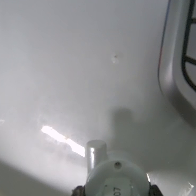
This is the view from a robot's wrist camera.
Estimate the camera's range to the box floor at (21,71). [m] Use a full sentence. The distance between the lens and the box floor at (21,71) is 0.097 m.
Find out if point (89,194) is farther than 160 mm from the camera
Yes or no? No
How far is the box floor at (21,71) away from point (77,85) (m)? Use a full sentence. The actual distance between the box floor at (21,71) and point (77,85) is close to 0.030 m.
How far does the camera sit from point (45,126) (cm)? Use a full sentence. From where the picture was taken, point (45,126) is about 10.1 cm away.
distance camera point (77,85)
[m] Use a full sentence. From where the picture was taken, point (77,85) is about 0.095 m away.
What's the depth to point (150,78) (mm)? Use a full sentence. From the viewpoint of this photo, point (150,78) is 90 mm away.
